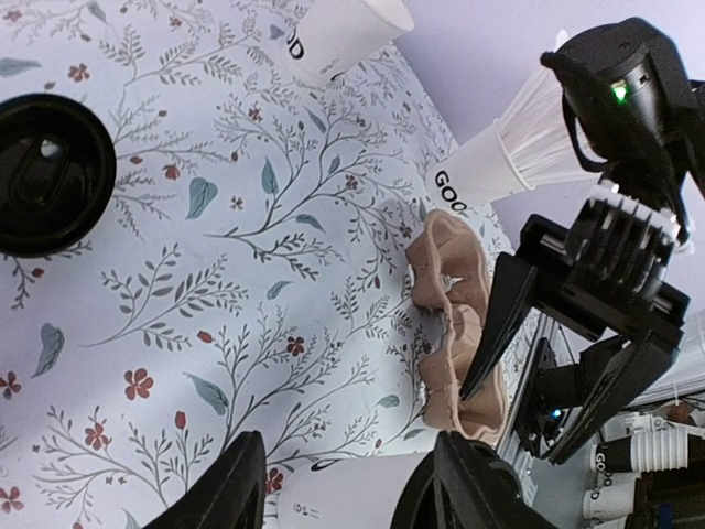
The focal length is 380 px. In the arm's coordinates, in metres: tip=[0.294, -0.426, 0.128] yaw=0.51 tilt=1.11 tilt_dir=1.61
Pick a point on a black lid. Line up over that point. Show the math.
Black lid: pixel (57, 153)
Where the gripper would land: (196, 434)
Gap right in the image ≈ -0.114 m
Gap up in the image ≈ 0.126 m
Image right, in the arm's axes = (cos(yaw), sin(yaw)) = (cos(0.51), sin(0.51)) = (0.873, 0.488)
Image up, in the arm's axes = (-sin(yaw), cos(yaw)) = (-0.488, 0.873)
Move = gap right · image right + gap up · image up = -0.114 · (0.873, 0.488) + 0.126 · (-0.488, 0.873) = (-0.161, 0.054) m
Goal = tip + move = (0.294, -0.426) + (-0.161, 0.054) = (0.133, -0.372) m
Length of the move = √((-0.161)² + 0.054²) = 0.170 m
Already lined up (within 0.02 m)? 0.170 ≥ 0.02, so no
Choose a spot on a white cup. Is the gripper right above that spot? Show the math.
White cup: pixel (338, 33)
Where the gripper would land: (196, 434)
Gap right in the image ≈ 0.030 m
Gap up in the image ≈ 0.304 m
Image right, in the arm's axes = (cos(yaw), sin(yaw)) = (cos(0.51), sin(0.51)) = (0.873, 0.488)
Image up, in the arm's axes = (-sin(yaw), cos(yaw)) = (-0.488, 0.873)
Move = gap right · image right + gap up · image up = 0.030 · (0.873, 0.488) + 0.304 · (-0.488, 0.873) = (-0.122, 0.280) m
Goal = tip + move = (0.294, -0.426) + (-0.122, 0.280) = (0.172, -0.146) m
Length of the move = √((-0.122)² + 0.280²) = 0.305 m
Lined up (within 0.02 m)? 0.305 ≥ 0.02, so no
